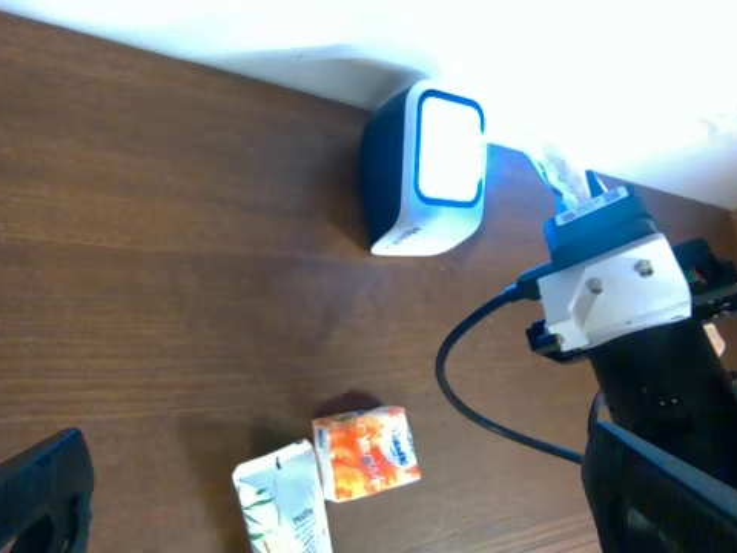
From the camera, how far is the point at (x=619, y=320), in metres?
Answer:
~0.239 m
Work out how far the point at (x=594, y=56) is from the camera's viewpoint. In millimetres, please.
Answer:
~433 mm
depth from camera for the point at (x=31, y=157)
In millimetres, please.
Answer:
~288 mm
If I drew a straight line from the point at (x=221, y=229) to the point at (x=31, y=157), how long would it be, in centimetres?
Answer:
~12.3 cm
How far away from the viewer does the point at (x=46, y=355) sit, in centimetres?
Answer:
~26.7 cm
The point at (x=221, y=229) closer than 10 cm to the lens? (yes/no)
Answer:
no
